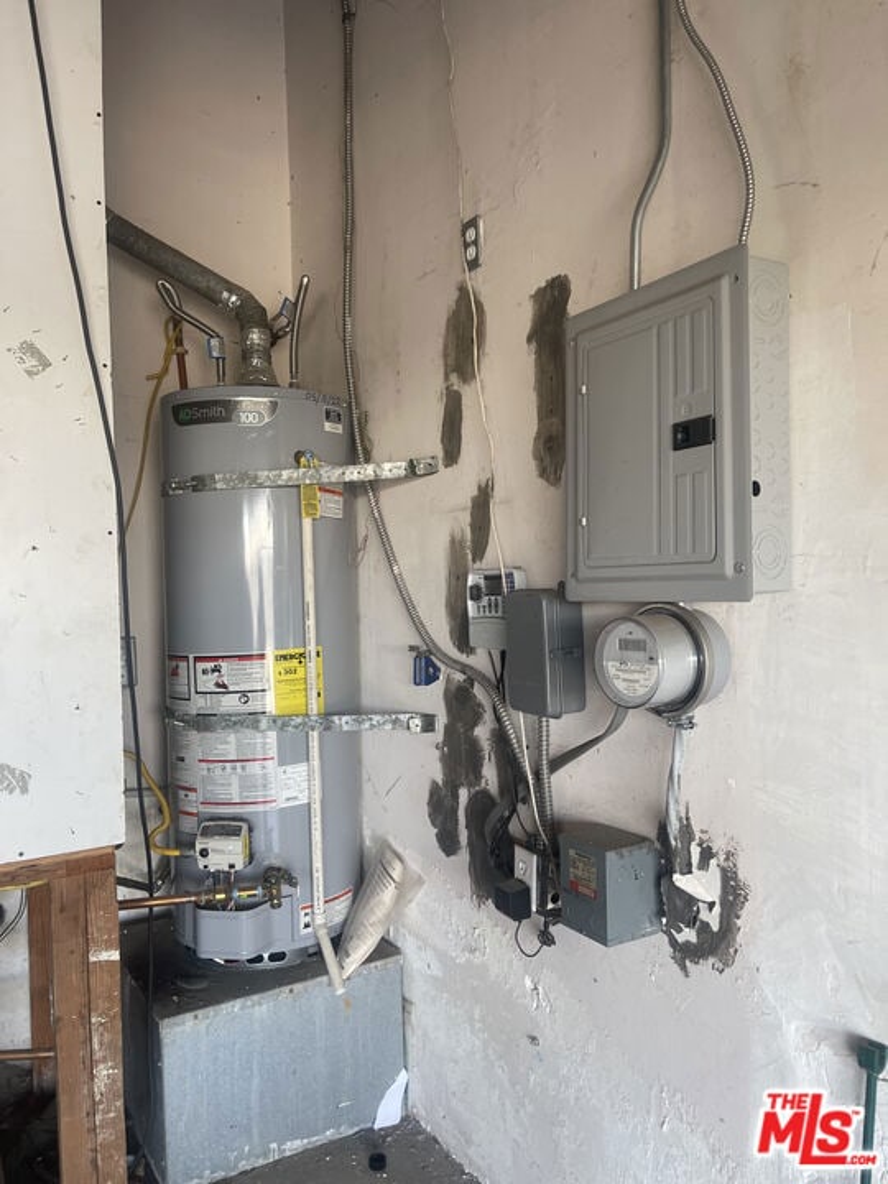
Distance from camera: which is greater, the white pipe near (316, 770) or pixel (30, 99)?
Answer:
The white pipe near (316, 770).
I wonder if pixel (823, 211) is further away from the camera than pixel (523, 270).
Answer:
No.
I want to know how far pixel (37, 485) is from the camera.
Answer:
2.2 m.
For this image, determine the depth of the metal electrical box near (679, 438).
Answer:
1.9 m.
